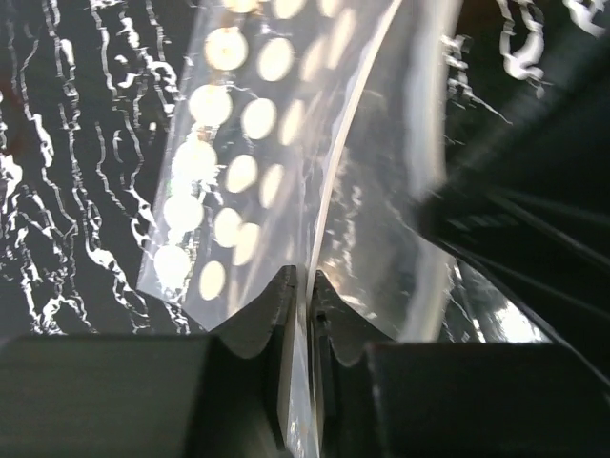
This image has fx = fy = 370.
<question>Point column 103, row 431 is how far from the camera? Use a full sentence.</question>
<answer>Point column 103, row 431 is at a depth of 2.9 centimeters.</answer>
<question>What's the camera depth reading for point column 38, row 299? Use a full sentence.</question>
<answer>From where the picture was taken, point column 38, row 299 is about 34.9 centimeters away.</answer>
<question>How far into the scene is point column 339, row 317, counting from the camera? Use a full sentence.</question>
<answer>Point column 339, row 317 has a depth from the camera of 9.7 centimeters.</answer>
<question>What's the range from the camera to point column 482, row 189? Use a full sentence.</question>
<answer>Point column 482, row 189 appears at a camera distance of 8.8 centimeters.</answer>
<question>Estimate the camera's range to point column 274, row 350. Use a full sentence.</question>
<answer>The photo places point column 274, row 350 at a depth of 8.8 centimeters.</answer>
